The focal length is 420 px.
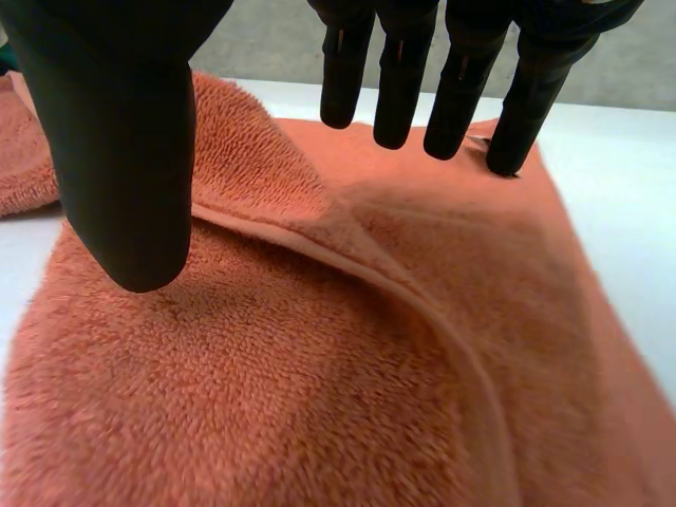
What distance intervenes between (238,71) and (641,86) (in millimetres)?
532

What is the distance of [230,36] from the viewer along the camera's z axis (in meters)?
0.623

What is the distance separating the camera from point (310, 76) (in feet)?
1.968

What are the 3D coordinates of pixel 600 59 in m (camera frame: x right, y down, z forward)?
(0.294, -0.210, 0.454)

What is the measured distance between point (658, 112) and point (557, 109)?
0.100 m

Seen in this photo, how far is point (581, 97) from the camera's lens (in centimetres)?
47.9

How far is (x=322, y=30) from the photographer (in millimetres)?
563

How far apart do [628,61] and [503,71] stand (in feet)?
0.416

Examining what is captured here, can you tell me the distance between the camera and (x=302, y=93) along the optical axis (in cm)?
55.7

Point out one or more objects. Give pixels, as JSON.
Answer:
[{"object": "towel", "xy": [318, 381]}]

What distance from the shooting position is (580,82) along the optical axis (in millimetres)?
472

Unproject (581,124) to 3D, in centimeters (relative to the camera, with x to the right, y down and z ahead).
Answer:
(25.3, -12.9, 42.3)

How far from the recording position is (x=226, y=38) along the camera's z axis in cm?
62.7

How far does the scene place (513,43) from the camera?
478 millimetres
